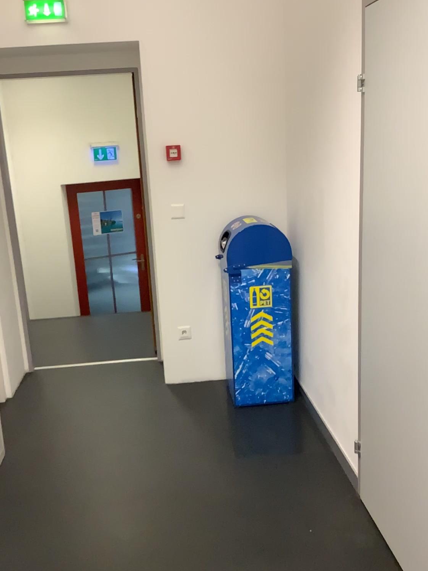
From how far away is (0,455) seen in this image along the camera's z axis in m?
3.13

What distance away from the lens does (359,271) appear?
2473mm

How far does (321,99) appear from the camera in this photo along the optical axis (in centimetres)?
288

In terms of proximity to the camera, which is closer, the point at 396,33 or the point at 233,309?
the point at 396,33

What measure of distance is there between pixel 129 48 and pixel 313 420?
2370 millimetres

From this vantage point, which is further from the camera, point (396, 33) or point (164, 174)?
point (164, 174)

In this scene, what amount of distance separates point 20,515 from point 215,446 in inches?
40.5

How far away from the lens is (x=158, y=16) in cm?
349

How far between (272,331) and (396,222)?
5.03ft

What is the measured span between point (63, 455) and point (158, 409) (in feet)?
2.27

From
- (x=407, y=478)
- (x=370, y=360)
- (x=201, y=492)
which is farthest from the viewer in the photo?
(x=201, y=492)

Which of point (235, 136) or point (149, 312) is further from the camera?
point (149, 312)

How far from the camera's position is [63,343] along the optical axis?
4863 mm

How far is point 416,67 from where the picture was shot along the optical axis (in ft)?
5.94

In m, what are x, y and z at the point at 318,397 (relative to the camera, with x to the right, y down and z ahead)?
(0.56, 0.60, 3.30)

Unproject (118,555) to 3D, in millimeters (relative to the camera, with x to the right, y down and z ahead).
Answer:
(-376, 1060, 2396)

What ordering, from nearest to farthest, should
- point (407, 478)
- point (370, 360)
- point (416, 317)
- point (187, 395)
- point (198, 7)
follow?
point (416, 317)
point (407, 478)
point (370, 360)
point (198, 7)
point (187, 395)

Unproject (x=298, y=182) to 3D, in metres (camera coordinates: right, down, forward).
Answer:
(0.48, -0.58, 3.49)

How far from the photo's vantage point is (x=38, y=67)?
3.81 m

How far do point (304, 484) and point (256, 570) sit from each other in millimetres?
620

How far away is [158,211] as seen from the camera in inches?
148

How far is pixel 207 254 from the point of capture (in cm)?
386

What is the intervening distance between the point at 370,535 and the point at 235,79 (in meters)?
2.54
